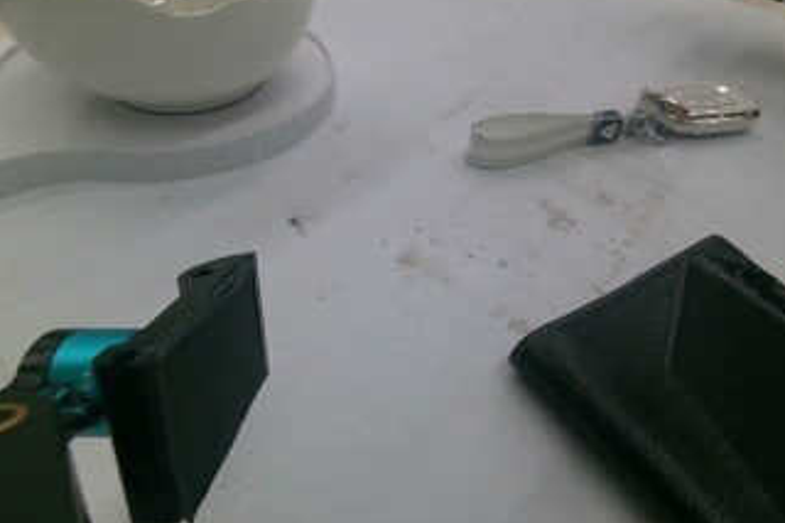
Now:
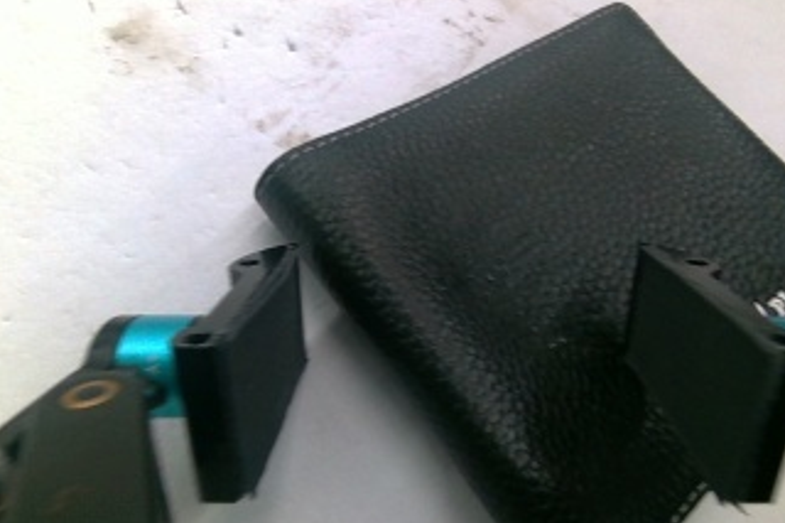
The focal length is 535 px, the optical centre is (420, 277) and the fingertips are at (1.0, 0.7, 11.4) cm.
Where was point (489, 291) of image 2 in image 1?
[671, 417]
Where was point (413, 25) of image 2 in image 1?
[577, 248]
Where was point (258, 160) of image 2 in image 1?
[498, 336]
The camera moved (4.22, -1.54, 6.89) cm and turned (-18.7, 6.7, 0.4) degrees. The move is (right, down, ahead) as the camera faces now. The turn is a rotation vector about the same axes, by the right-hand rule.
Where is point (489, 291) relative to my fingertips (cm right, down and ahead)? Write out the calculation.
In image 1: (671, 417)
Lens distortion: small
Without the rotation = (671, 417) rotated by (18.7, -6.7, -0.4) degrees = (592, 235)
Parallax in x = 592 - 489 = 103 px
Pixels from centre = 592 - 420 = 172 px
Depth = (focal length · move right - pixels from centre · move ahead) / parallax = (535 · 4.22 - 172 · 6.89) / 103 = (2257.7 - 1185.08) / 103 = 1072.62 / 103 = 10.4 cm
Right of the camera = (x - centre x) · depth / focal length = (489 - 420) · 10.4 / 535 = 1.3 cm
Down from the camera = (y - centre y) · depth / focal length = (291 - 277) · 10.4 / 535 = 0.3 cm
From the fingertips = (right, down, depth) - fingertips = (1.3, 0.3, 10.4) - (1.0, 0.7, 11.4) = (0.3, -0.4, -1.0) cm
Is that point where the fingertips would close? yes
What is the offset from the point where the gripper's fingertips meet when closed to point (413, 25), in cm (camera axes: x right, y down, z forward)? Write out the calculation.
In image 1: (577, 248)
Lens distortion: small
Without the rotation = (577, 248) rotated by (18.7, -6.7, -0.4) degrees = (519, 65)
Parallax in x = 519 - 413 = 106 px
Pixels from centre = 519 - 420 = 99 px
Depth = (focal length · move right - pixels from centre · move ahead) / parallax = (535 · 4.22 - 99 · 6.89) / 106 = (2257.7 - 682.11) / 106 = 1575.59 / 106 = 14.9 cm
Right of the camera = (x - centre x) · depth / focal length = (413 - 420) · 14.9 / 535 = -0.2 cm
Down from the camera = (y - centre y) · depth / focal length = (25 - 277) · 14.9 / 535 = -7.0 cm
From the fingertips = (right, down, depth) - fingertips = (-0.2, -7.0, 14.9) - (1.0, 0.7, 11.4) = (-1.2, -7.7, 3.5) cm
Is that point where the fingertips would close? no
